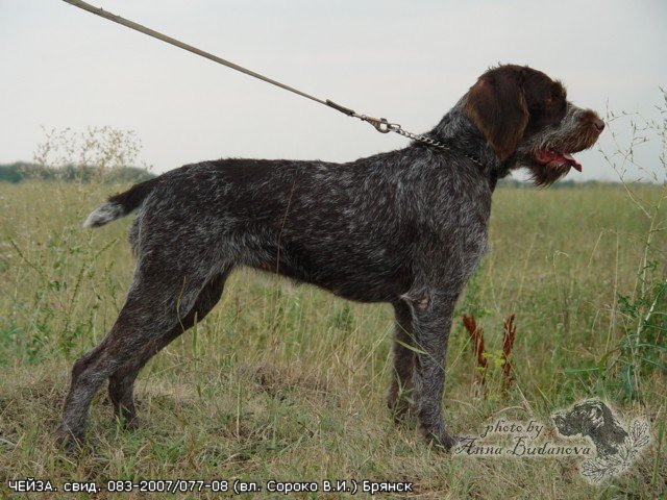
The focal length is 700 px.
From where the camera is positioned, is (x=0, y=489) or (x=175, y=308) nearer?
(x=0, y=489)

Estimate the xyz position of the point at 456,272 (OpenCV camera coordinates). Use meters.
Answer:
(0.75, 0.14, 4.22)

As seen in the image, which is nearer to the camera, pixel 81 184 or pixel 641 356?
pixel 641 356

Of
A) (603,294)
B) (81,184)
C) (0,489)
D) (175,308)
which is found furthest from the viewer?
(603,294)

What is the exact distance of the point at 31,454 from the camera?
382cm

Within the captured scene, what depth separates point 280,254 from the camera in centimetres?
432

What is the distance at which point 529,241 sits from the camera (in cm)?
1168

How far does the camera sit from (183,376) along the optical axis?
536 cm

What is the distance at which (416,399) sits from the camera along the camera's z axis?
430 centimetres

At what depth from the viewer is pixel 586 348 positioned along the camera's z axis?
6.50 meters

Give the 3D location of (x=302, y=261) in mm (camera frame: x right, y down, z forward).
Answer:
(-191, 75, 4355)

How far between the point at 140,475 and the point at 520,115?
3.04 m

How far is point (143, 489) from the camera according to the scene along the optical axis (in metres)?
3.57

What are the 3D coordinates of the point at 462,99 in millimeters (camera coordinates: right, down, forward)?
(848, -992, 4609)

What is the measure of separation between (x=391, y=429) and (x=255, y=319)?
7.43ft

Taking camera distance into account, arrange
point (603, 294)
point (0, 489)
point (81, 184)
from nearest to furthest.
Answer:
point (0, 489) → point (81, 184) → point (603, 294)

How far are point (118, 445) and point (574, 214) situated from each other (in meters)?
11.8

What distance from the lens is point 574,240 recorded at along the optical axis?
38.2ft

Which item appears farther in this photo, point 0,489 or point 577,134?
point 577,134

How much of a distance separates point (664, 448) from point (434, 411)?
1.32m

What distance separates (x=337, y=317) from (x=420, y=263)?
82.9 inches

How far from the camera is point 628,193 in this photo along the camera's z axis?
4762 millimetres

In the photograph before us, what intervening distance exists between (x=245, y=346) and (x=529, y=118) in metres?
2.87
